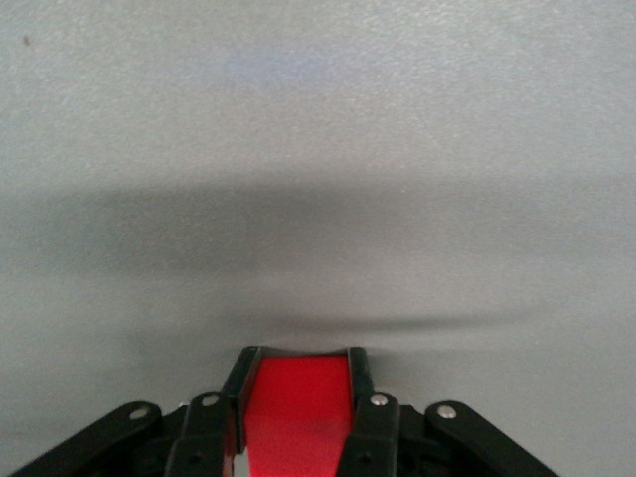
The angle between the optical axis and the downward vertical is 14 degrees.
